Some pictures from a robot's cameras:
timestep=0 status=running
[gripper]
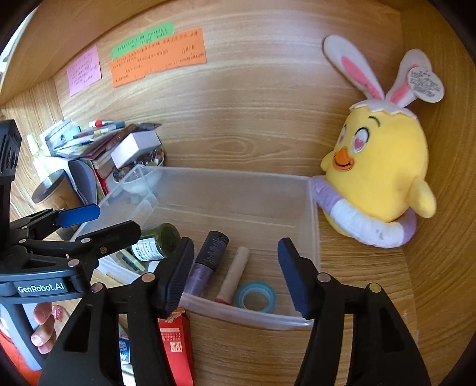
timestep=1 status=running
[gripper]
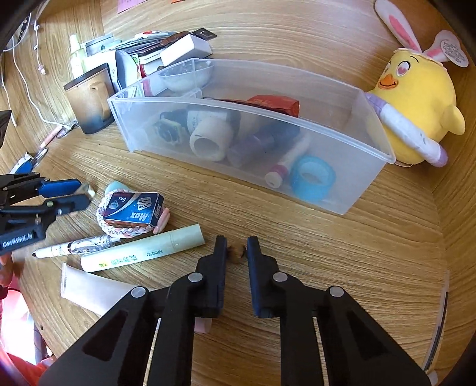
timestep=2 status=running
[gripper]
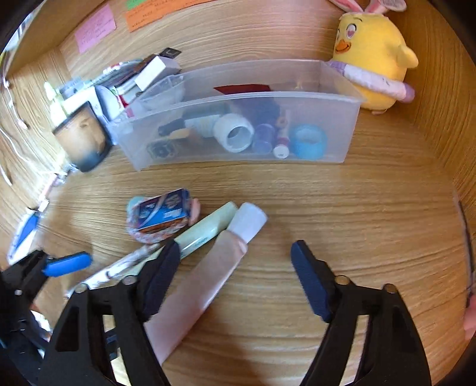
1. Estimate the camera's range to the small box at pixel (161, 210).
139 mm
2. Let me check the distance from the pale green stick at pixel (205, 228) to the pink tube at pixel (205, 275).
36 mm
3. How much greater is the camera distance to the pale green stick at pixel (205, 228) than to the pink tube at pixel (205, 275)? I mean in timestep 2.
22 mm
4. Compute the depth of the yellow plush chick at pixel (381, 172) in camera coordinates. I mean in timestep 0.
134 mm
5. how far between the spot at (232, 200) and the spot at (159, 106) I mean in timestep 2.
203 mm
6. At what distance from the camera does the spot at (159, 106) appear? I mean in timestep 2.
246 mm
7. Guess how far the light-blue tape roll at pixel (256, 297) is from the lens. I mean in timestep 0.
164 mm
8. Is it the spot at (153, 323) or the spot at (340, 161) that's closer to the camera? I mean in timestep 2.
the spot at (153, 323)
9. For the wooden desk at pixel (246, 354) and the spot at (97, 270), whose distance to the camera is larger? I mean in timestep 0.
the spot at (97, 270)
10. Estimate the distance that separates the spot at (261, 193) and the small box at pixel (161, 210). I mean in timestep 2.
86 mm
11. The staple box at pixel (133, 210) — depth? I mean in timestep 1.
123 mm
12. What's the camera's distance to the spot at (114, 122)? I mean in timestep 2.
163 mm
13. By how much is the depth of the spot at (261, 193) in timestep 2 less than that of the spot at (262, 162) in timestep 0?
161 mm
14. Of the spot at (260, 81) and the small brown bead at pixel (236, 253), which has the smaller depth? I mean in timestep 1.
the small brown bead at pixel (236, 253)
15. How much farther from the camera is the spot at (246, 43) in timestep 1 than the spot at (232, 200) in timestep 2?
88 mm
